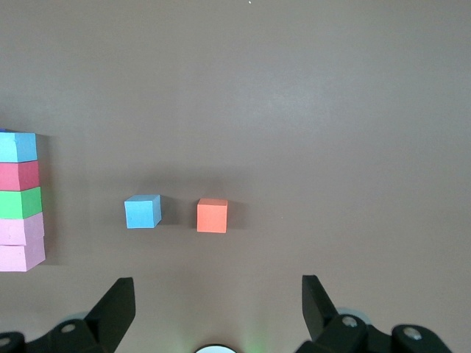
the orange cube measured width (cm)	6.0
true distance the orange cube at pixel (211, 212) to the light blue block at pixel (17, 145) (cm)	42.1
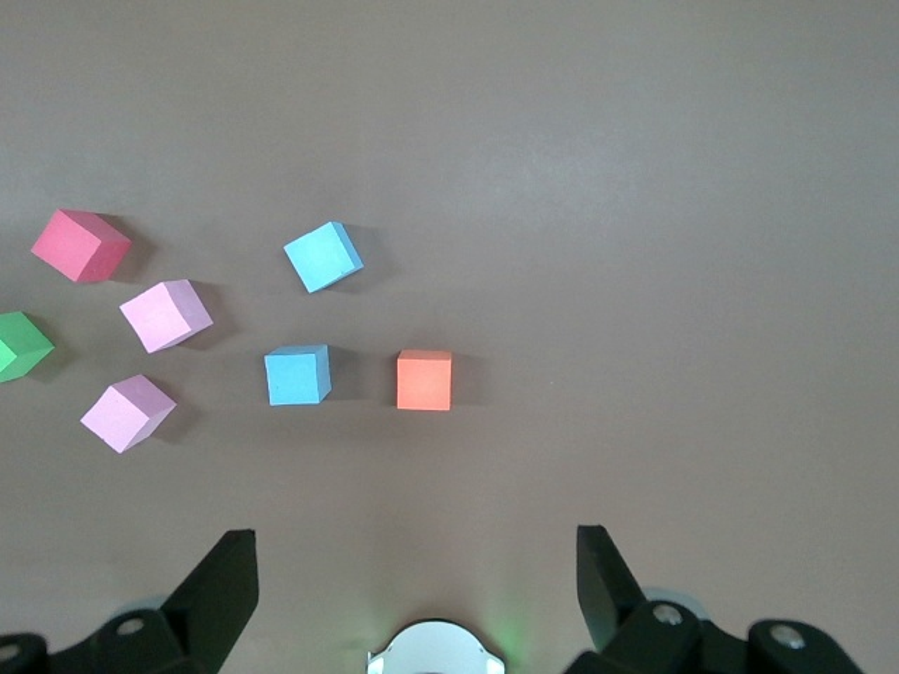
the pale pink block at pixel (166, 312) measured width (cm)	7.7
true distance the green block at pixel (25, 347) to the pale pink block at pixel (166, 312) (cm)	18.6
